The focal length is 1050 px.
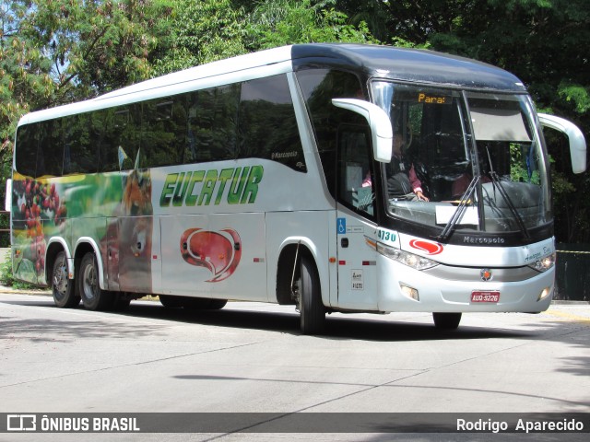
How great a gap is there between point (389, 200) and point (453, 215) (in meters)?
0.82

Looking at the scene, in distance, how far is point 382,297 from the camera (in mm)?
13109

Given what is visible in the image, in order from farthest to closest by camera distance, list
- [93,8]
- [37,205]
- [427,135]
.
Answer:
[93,8] > [37,205] > [427,135]

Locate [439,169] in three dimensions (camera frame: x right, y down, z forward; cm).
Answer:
(183, -65, 1332)

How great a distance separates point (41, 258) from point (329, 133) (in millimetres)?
9777

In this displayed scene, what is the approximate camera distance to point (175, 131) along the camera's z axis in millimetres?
17516

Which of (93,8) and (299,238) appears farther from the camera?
(93,8)

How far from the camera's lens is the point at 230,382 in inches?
391

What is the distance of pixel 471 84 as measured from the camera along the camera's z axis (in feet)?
45.6

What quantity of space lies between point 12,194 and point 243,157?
923 centimetres

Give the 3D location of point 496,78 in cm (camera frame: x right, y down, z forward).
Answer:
(273, -193, 1427)

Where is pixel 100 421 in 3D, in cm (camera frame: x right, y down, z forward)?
(-146, 150, 790)

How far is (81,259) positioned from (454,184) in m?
9.65

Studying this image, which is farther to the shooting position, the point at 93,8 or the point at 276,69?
the point at 93,8

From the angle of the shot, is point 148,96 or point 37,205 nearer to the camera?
point 148,96

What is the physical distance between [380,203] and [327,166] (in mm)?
1113

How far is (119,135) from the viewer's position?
63.6 ft

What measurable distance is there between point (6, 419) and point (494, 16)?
2805cm

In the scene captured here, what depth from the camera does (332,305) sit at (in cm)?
1387

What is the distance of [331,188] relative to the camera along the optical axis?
13.9m

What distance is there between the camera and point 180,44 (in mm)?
37469

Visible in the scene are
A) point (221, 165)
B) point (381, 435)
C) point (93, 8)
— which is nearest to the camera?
point (381, 435)

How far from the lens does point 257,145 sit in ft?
50.4
